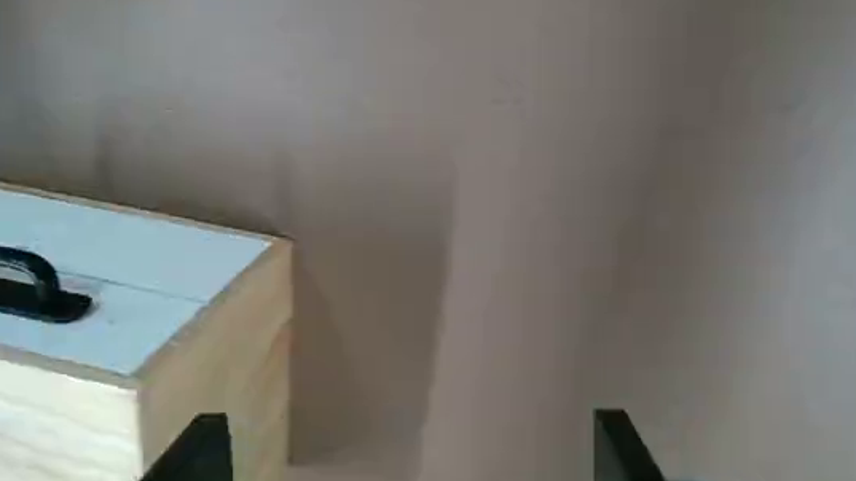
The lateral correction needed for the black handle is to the left.
